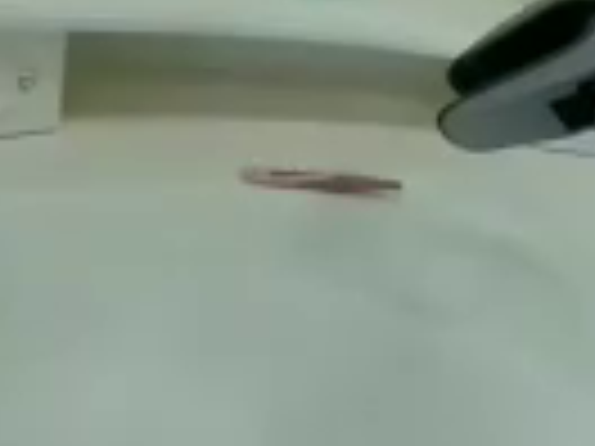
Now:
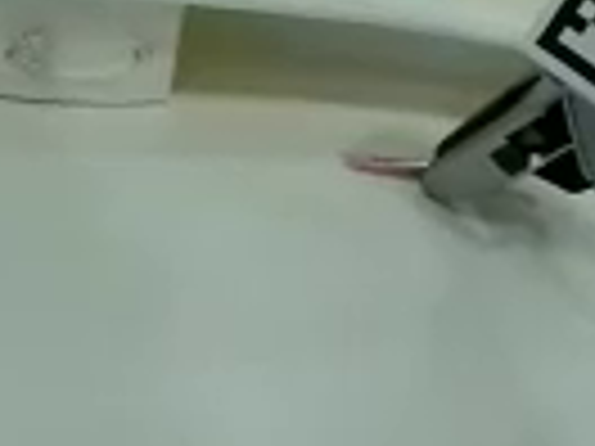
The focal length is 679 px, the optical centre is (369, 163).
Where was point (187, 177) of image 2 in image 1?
[82, 206]
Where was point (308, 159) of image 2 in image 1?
[205, 177]
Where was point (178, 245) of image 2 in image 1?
[75, 278]
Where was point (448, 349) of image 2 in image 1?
[358, 360]
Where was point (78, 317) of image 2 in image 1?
out of view
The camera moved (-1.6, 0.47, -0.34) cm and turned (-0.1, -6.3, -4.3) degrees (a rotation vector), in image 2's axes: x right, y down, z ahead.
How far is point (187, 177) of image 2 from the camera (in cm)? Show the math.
Same point in image 1: (82, 206)
Lens distortion: too large to triangulate
Estimated depth ≈ 38.0 cm
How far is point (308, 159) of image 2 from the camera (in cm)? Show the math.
Same point in image 1: (205, 177)
Lens distortion: small
Without the rotation = (205, 177) rotated by (0.1, 6.3, 4.3) degrees = (282, 166)
Disparity in x = 282 - 308 = -26 px
Pixels from centre = 282 - 369 = -87 px
Depth = (focal length · move right - pixels from centre · move ahead) / disparity = (679 · (-1.6) - (-87) · (-0.34)) / (-26) = (-1086.4 - 29.58) / (-26) = -1115.98 / (-26) = 42.9 cm
